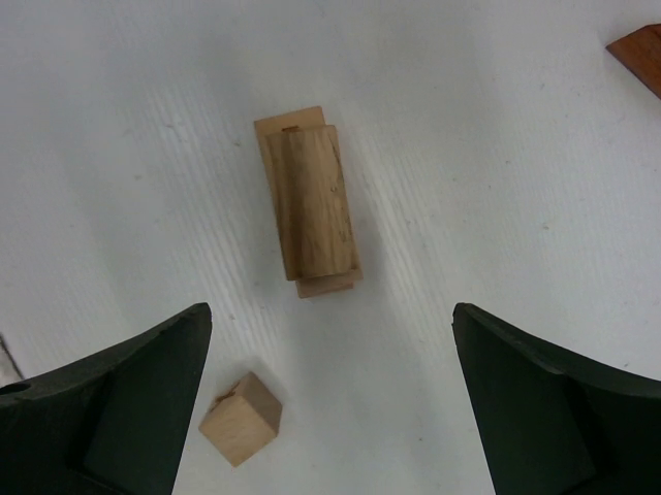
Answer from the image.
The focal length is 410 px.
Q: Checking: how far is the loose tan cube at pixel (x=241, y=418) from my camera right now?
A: 20.6 cm
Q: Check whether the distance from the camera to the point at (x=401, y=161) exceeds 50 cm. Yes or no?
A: no
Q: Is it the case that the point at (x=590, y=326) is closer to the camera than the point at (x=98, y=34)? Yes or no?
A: no
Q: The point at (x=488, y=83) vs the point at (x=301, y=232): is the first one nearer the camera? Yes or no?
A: no
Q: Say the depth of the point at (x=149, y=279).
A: 22.3 cm
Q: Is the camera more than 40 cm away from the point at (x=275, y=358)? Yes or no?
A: no
